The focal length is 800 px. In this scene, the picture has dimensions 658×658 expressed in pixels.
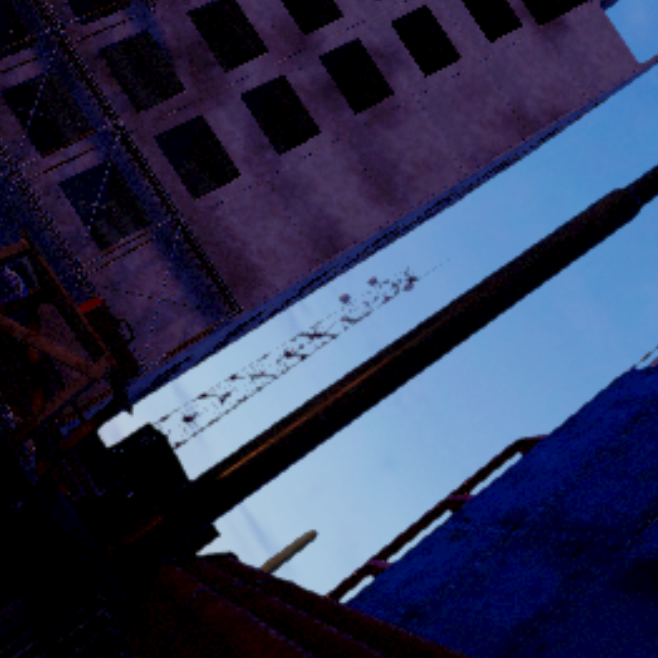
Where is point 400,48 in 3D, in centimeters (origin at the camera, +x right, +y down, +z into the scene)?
(313, -1232, 3454)

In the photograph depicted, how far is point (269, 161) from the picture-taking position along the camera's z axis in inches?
1246

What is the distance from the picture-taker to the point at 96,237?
4095 cm

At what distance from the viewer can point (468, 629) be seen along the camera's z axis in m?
16.1

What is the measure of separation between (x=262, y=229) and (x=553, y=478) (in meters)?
15.3

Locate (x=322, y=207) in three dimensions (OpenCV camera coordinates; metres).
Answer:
(-0.26, -4.95, 31.99)

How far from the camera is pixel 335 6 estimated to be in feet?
112

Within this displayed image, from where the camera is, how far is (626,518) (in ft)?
53.5

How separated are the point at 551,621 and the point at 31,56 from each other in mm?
26135

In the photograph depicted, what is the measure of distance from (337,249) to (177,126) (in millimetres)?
7890

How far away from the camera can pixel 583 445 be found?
21679 millimetres

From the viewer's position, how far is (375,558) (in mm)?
30413

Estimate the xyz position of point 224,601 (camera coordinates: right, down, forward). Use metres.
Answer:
(-0.40, 1.05, 3.18)

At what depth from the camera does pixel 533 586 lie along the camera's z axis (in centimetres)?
1606

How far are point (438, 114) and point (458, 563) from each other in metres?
21.3

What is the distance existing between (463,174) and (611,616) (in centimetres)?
2385

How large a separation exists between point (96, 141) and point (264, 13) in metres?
9.14

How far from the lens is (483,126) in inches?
1383
